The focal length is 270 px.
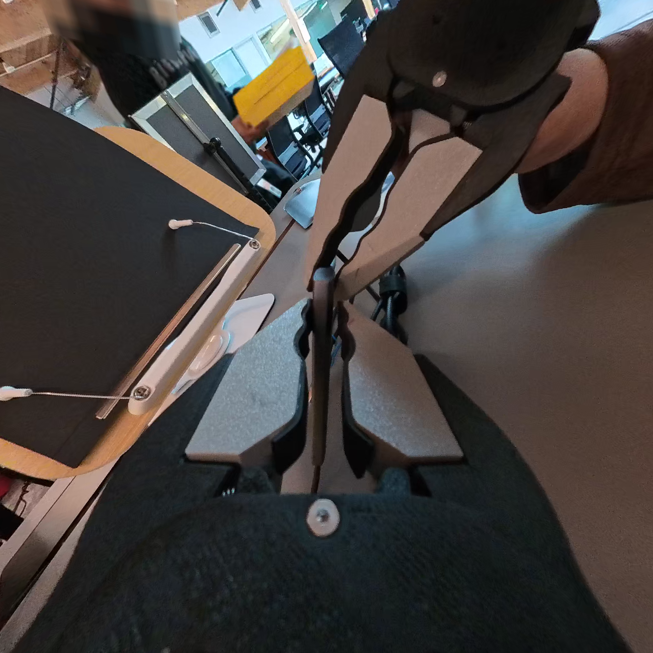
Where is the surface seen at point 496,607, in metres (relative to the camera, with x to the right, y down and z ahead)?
(0.025, 0.041, 0.040)

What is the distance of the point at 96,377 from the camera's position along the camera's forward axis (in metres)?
0.229

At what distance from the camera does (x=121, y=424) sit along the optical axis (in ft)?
0.740

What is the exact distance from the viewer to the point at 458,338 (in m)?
0.202

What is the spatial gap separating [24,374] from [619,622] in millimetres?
364

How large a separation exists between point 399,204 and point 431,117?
4.8 centimetres

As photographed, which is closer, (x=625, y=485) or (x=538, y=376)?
(x=625, y=485)

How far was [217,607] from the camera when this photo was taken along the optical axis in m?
0.040

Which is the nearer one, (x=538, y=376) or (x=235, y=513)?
(x=235, y=513)

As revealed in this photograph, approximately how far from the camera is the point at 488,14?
0.350 feet

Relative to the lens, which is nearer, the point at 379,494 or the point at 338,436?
the point at 379,494

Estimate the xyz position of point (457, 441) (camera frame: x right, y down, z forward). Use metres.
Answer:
(0.032, 0.028, 0.067)

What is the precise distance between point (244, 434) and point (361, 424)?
0.098 ft

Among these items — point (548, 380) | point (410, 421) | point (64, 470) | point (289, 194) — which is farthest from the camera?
point (289, 194)

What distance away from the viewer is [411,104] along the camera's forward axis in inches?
5.22

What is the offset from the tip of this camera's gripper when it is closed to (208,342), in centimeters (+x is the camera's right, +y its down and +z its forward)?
(-18.0, 3.9, 26.5)

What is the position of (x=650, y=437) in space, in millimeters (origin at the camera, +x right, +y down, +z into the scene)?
(142, 49, 120)

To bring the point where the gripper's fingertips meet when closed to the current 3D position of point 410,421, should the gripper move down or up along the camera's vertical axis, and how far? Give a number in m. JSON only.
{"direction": "down", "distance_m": 0.039}

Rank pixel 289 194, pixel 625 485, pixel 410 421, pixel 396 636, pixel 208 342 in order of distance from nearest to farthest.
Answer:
pixel 396 636
pixel 410 421
pixel 625 485
pixel 208 342
pixel 289 194

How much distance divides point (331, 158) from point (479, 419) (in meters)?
0.139

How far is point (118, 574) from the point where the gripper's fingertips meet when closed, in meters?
0.126

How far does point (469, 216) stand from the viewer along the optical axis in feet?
0.925

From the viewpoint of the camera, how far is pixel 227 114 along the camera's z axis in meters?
1.173

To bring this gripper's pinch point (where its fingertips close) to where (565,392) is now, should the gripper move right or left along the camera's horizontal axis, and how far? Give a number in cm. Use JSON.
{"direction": "right", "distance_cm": 12.8}

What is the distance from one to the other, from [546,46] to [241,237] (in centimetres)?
29.8

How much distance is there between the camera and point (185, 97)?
751 mm

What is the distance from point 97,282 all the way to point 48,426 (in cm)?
12.7
